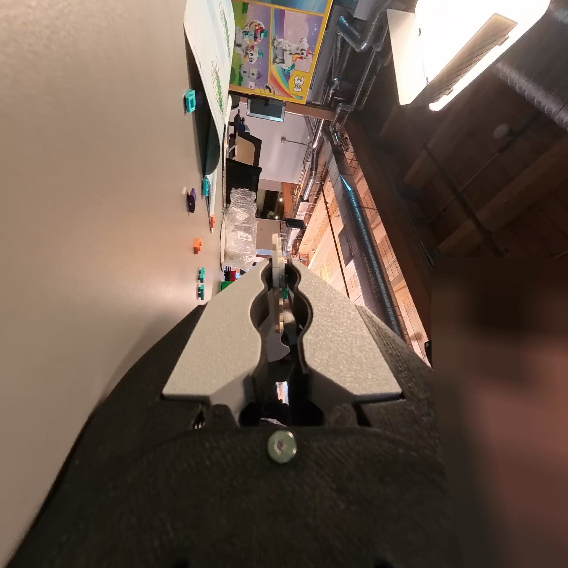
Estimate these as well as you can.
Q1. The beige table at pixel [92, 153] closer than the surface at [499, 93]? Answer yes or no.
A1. yes

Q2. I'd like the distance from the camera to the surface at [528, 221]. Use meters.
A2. It's 2.238 meters away.

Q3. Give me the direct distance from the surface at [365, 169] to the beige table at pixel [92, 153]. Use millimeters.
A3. Approximately 4570 millimeters.

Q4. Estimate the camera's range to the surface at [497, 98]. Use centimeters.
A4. Roughly 254.8 centimeters from the viewpoint.

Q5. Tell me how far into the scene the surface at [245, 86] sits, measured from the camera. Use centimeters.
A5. I'd estimate 38.3 centimeters.

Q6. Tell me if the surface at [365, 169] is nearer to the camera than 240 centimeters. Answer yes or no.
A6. no

